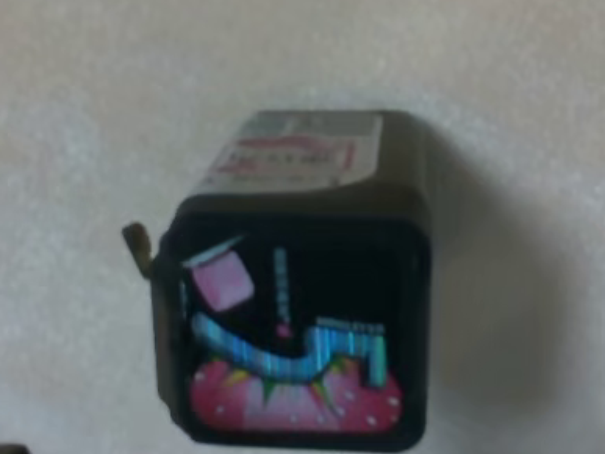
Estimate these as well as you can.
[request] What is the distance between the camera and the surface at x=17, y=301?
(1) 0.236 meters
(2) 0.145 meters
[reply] (1) 0.236 meters
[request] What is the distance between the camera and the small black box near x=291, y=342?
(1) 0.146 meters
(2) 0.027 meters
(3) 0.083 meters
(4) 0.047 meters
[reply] (1) 0.146 meters
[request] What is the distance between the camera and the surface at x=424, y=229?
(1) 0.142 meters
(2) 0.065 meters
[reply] (1) 0.142 meters
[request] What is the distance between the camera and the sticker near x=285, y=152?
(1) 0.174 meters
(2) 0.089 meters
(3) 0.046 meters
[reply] (1) 0.174 meters
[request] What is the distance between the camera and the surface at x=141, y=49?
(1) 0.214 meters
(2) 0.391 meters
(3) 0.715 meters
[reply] (1) 0.214 meters
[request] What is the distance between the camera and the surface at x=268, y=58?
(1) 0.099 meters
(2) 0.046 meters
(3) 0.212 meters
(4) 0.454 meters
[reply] (3) 0.212 meters
